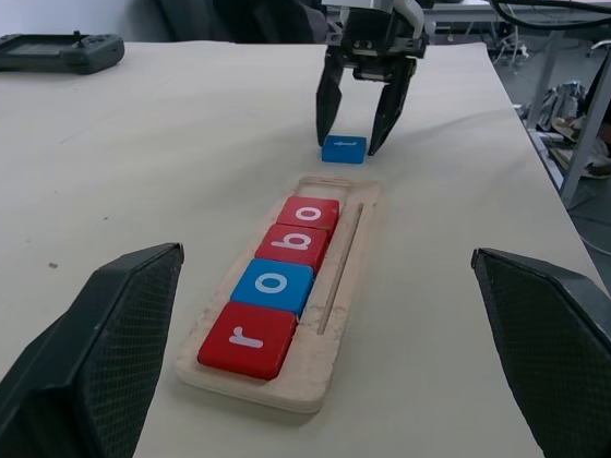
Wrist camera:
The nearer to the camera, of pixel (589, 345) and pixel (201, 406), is pixel (589, 345).
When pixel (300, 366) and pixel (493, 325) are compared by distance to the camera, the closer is pixel (493, 325).
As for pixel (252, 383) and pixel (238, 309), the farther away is pixel (238, 309).
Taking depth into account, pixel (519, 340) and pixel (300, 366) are 9.1 centimetres apart.
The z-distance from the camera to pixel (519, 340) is 8.3 centimetres.
